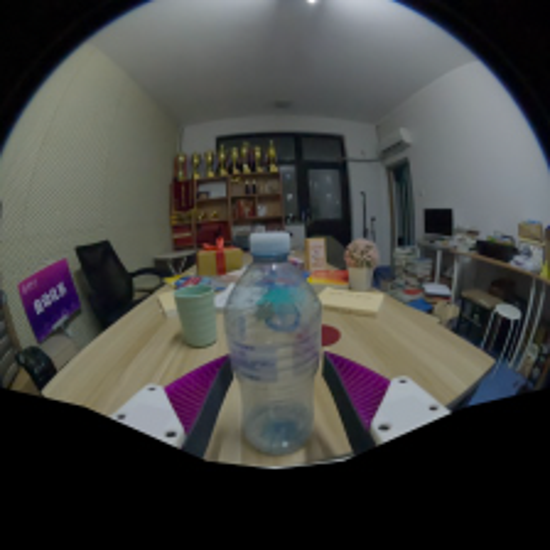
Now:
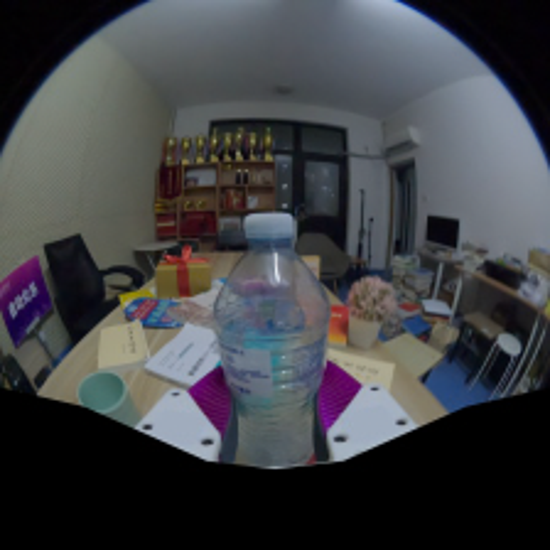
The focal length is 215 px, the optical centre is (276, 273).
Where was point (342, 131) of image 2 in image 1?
[339, 138]
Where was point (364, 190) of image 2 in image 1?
[364, 192]
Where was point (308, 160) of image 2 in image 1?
[310, 169]
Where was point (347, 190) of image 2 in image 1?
[348, 193]
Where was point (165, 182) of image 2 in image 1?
[179, 196]
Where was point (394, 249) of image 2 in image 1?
[397, 245]
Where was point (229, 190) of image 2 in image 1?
[239, 200]
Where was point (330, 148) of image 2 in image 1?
[329, 155]
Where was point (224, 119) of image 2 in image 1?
[229, 134]
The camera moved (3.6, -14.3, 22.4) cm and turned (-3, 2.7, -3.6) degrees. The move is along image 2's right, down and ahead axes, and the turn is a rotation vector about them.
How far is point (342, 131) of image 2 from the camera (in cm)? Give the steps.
Match in image 1: (339, 138)
Lens distortion: too large to triangulate
Depth by eye ~ 301.0 cm
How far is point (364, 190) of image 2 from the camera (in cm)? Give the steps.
Match in image 1: (364, 192)
Lens distortion: too large to triangulate
Depth by eye ~ 318.4 cm
